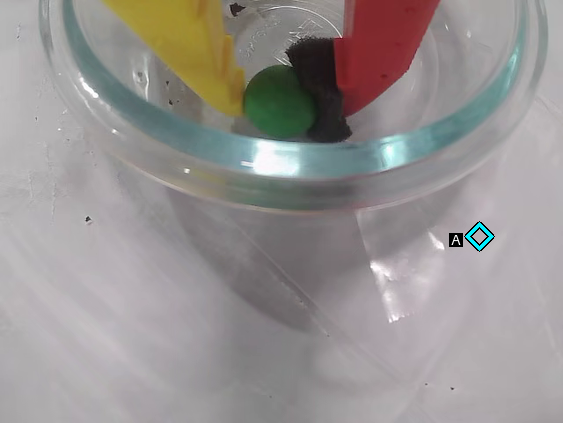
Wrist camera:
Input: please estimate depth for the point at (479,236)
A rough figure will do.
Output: 11 cm
